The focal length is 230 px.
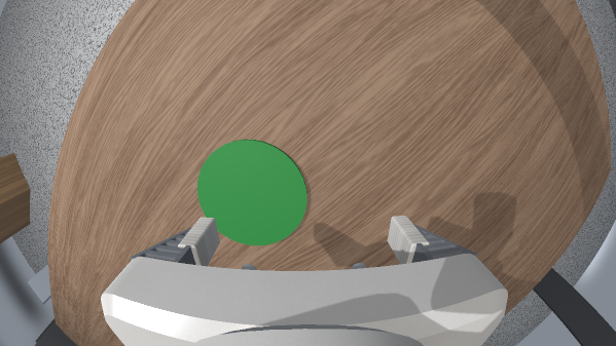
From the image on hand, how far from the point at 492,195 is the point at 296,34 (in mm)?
247

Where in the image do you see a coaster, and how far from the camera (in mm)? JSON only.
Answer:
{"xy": [252, 192], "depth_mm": 184}

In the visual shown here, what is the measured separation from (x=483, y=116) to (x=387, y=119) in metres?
0.104

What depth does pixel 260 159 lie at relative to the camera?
0.176m

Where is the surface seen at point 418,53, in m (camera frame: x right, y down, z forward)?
(0.090, -0.097, 0.154)

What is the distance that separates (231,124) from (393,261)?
0.199 meters

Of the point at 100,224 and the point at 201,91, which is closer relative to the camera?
the point at 201,91

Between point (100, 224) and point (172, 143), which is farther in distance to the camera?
point (100, 224)

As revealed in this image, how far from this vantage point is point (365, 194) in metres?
0.188

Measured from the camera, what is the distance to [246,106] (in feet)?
0.550

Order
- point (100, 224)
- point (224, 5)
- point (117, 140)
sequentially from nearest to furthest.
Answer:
1. point (224, 5)
2. point (117, 140)
3. point (100, 224)

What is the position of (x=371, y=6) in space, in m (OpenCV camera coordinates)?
(0.051, -0.133, 0.143)

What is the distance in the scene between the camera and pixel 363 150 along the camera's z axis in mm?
177

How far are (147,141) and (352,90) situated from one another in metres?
0.186

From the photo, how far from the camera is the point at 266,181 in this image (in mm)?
181

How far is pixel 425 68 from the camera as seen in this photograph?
15.7cm

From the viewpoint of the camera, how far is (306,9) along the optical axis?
0.145 m

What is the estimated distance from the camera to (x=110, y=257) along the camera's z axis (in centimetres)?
21.9
